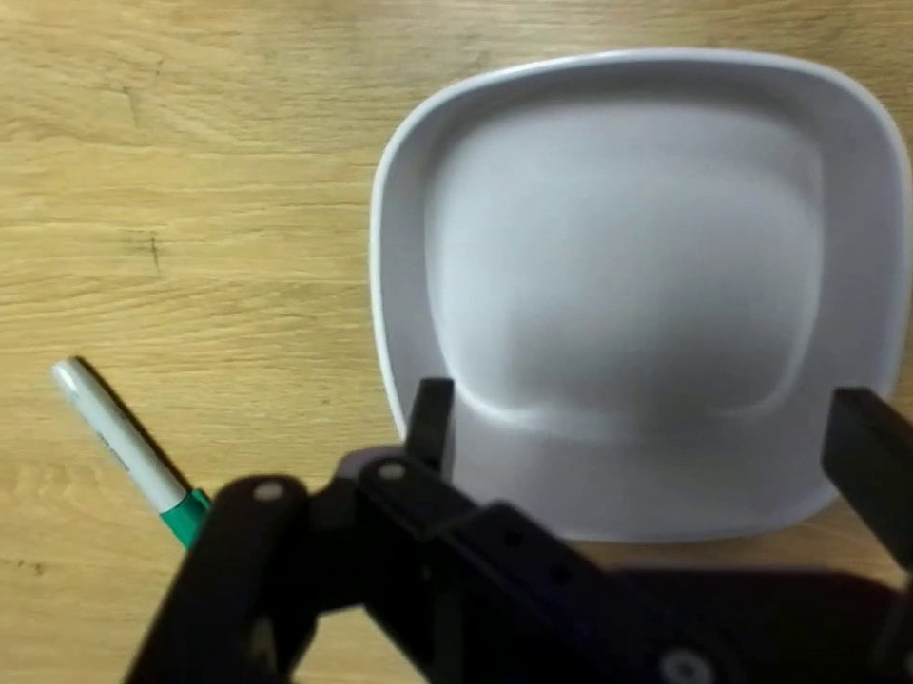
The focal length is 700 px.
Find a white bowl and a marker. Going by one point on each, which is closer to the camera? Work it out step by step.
White bowl: at (634, 237), depth ≈ 28.9 cm
Marker: at (119, 438), depth ≈ 33.7 cm
Comparison: 28.9 < 33.7
Closer: white bowl
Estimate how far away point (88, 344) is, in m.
0.333
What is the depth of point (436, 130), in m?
0.266
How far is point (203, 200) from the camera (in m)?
0.300
